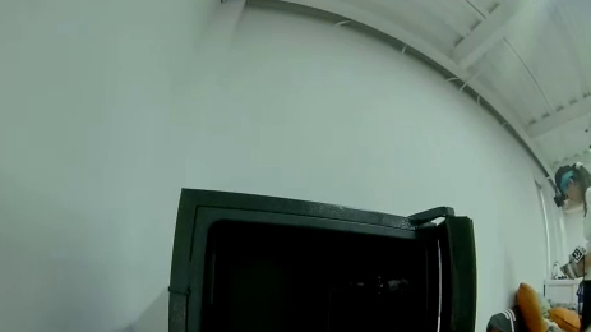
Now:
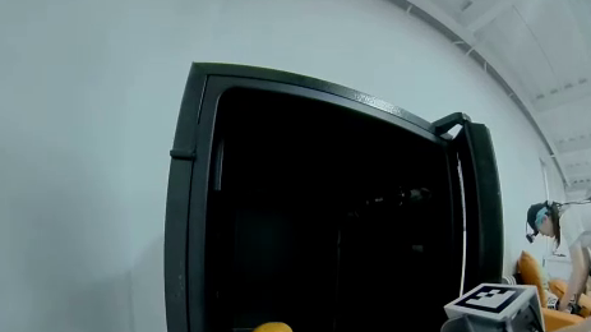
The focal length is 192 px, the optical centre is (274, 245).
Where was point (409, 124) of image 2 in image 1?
[387, 229]
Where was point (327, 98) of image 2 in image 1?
[309, 222]
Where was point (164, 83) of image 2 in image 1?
[167, 141]
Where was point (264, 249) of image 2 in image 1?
[257, 314]
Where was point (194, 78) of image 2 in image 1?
[184, 209]
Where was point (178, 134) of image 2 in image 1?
[173, 269]
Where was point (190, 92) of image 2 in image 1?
[182, 224]
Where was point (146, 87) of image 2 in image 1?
[149, 147]
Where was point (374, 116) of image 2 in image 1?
[354, 231]
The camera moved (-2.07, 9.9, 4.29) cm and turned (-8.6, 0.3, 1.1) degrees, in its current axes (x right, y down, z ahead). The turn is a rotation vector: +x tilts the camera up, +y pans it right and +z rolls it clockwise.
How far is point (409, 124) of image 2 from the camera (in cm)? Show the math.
Same point in image 1: (387, 229)
Lens distortion: too large to triangulate
Estimated depth ≈ 20.0 cm
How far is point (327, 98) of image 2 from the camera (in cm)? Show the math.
Same point in image 1: (309, 222)
Lens distortion: too large to triangulate
Estimated depth ≈ 17.6 cm
